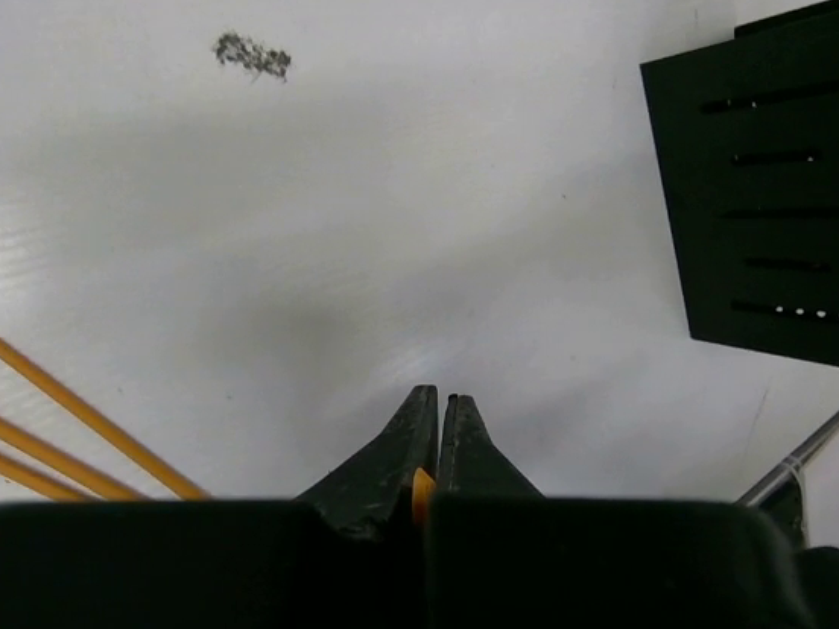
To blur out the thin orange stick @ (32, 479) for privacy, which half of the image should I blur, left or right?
left
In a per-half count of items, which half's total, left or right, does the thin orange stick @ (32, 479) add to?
left
